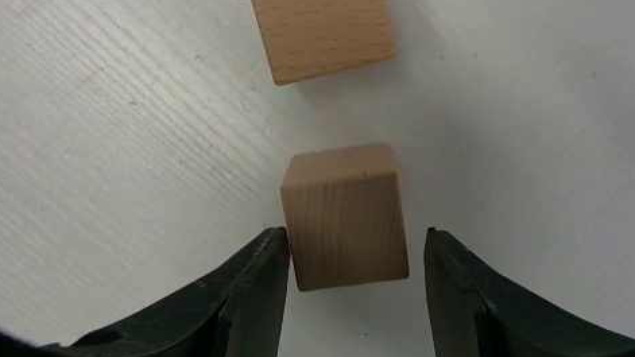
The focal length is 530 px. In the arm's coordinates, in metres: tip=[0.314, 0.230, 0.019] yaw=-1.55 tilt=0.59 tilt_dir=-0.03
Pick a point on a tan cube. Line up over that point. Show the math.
Tan cube: pixel (339, 194)
Going straight down, the gripper lands at: (354, 240)
Error right in the picture ≈ -0.005 m
Error up in the picture ≈ 0.016 m
Picture right, in the arm's axes = (cos(yaw), sin(yaw)) = (cos(-1.55), sin(-1.55)) = (0.021, -1.000)
Picture up, in the arm's axes = (-sin(yaw), cos(yaw)) = (1.000, 0.021)
Move = error right * picture right + error up * picture up = -0.005 * (0.021, -1.000) + 0.016 * (1.000, 0.021) = (0.016, 0.005) m
Goal = tip + move = (0.314, 0.230) + (0.016, 0.005) = (0.330, 0.235) m
Distance to move = sqrt(0.016^2 + 0.005^2) = 0.017 m
Lined up before moving (within 0.02 m)? 0.017 < 0.02, so yes
